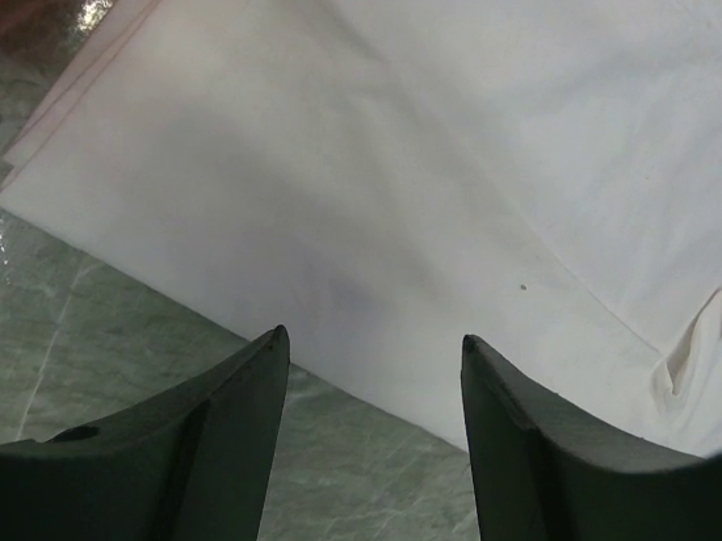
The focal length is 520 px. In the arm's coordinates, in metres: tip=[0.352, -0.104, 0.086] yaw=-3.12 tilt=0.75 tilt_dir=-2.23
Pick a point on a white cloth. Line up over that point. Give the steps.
White cloth: at (386, 160)
Going straight down, the gripper lands at: (289, 276)
Gap right in the picture ≈ 0.043 m
Gap up in the picture ≈ 0.045 m
Picture right, in the arm's axes = (cos(yaw), sin(yaw)) = (cos(-3.12), sin(-3.12)) = (-1.000, -0.022)
Picture up, in the arm's axes = (-sin(yaw), cos(yaw)) = (0.022, -1.000)
Move = gap right × picture right + gap up × picture up = 0.043 × (-1.000, -0.022) + 0.045 × (0.022, -1.000) = (-0.042, -0.046) m
Target = tip + move = (0.352, -0.104) + (-0.042, -0.046) = (0.310, -0.150) m
Length of the move = √((-0.042)² + (-0.046)²) = 0.062 m
Already lined up (within 0.02 m)? 0.062 ≥ 0.02, so no
